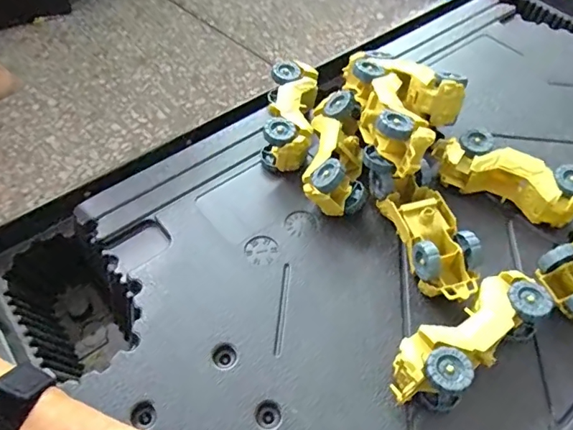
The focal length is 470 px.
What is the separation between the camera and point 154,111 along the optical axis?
2.894 feet

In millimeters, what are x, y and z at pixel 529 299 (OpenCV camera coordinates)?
(227, 79, 439)

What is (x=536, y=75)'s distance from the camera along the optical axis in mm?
731

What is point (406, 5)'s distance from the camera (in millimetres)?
1094

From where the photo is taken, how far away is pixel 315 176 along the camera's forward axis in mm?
530

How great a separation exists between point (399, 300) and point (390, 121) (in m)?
0.187

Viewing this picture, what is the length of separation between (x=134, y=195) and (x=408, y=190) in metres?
0.332

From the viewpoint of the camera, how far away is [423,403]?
432 millimetres

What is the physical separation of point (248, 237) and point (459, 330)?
0.800 feet

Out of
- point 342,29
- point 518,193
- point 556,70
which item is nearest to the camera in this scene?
point 518,193

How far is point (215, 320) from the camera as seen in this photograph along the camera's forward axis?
1.592ft

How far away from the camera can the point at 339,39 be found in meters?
1.013

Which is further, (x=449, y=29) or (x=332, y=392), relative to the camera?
(x=449, y=29)

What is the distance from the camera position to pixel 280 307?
0.491 meters

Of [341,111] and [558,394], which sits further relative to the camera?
[341,111]

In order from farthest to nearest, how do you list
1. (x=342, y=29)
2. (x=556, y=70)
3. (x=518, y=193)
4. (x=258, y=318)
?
(x=342, y=29), (x=556, y=70), (x=518, y=193), (x=258, y=318)

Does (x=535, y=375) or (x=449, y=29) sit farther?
(x=449, y=29)

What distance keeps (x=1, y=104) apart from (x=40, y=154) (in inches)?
6.85

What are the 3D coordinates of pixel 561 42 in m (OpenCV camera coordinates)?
(0.457, -0.286, 0.782)

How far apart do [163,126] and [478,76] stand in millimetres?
536

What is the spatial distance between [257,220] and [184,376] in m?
0.192

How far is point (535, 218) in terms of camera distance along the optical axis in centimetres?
54.5

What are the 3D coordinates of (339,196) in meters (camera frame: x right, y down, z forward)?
(0.060, -0.021, 0.535)
